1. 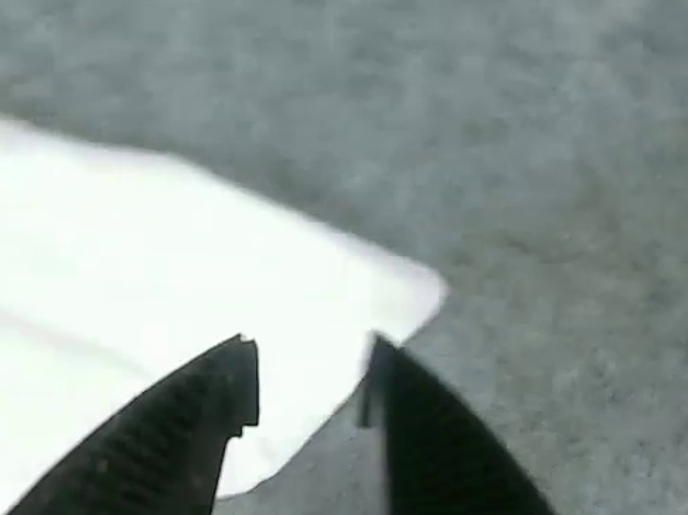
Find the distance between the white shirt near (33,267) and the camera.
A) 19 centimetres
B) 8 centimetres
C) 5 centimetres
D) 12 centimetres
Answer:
A
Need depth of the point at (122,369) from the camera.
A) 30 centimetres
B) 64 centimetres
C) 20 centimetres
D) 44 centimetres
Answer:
C
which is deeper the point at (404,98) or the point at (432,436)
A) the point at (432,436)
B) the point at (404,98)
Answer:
B
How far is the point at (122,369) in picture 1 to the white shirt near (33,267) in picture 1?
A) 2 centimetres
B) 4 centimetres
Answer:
B
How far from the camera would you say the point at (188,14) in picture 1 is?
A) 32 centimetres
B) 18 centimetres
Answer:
B
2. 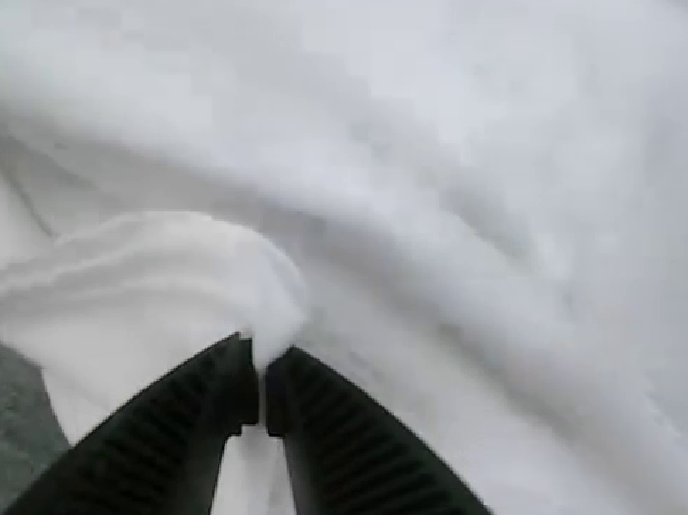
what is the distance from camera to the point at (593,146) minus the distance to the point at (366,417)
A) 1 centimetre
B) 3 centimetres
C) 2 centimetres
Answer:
B
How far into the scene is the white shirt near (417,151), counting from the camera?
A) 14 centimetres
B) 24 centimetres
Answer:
A
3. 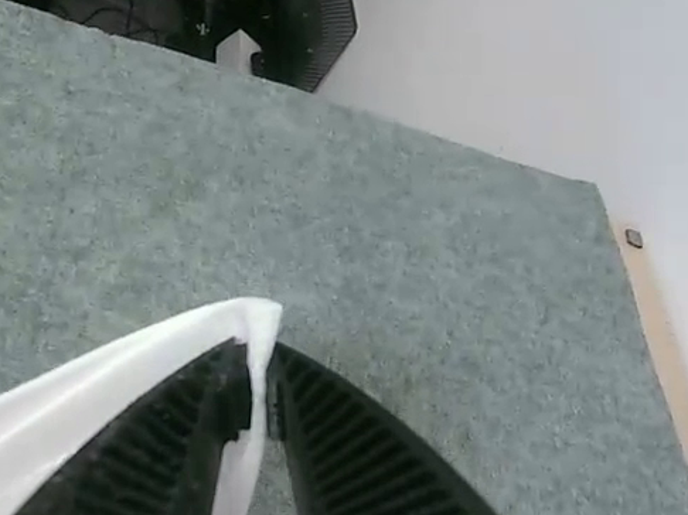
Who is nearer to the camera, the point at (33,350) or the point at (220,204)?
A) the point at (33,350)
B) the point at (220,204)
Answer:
A
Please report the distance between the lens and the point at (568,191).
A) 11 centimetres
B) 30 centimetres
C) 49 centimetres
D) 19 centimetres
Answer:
C
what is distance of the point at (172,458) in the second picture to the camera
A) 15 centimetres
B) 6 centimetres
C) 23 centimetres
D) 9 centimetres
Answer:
D
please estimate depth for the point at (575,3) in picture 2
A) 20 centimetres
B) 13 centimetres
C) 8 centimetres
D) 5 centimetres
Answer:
B
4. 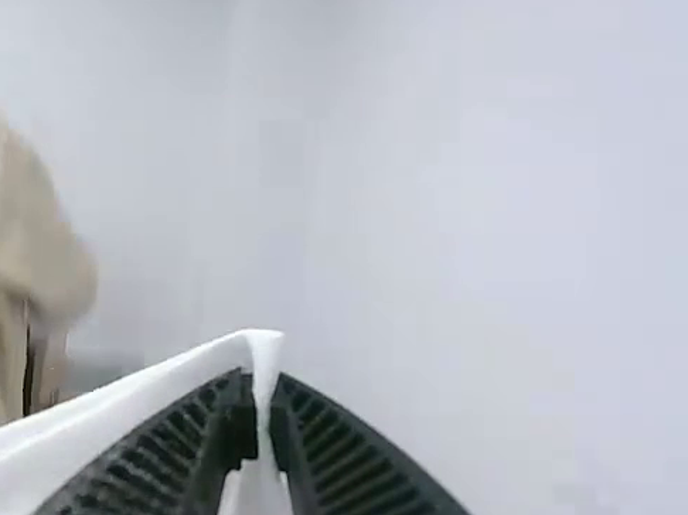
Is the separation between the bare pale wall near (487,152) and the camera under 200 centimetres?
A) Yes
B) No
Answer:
A
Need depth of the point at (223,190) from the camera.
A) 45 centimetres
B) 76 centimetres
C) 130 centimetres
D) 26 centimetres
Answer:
C
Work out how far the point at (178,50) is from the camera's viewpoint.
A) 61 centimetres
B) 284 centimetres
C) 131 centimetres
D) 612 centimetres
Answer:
C
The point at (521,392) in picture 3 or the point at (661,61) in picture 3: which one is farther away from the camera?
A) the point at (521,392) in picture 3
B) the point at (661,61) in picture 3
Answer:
B
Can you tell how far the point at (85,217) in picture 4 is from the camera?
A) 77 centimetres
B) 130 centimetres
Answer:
B
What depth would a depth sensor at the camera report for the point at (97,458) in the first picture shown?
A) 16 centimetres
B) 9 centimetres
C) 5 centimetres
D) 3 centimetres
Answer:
B
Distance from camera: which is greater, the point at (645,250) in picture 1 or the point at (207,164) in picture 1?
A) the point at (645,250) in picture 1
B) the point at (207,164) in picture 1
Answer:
A
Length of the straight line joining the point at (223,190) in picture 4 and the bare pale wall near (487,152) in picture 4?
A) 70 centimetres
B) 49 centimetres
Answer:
A
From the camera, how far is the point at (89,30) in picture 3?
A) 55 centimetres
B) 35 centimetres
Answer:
B
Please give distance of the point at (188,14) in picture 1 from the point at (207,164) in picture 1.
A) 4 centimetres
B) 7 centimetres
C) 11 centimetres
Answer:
A
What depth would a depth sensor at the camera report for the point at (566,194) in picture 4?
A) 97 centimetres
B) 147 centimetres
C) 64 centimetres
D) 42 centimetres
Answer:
C
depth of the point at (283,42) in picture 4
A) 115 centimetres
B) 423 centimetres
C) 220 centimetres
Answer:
A
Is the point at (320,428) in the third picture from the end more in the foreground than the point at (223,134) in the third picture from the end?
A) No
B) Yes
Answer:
B
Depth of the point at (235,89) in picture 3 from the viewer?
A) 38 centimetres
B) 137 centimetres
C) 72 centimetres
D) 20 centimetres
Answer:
A
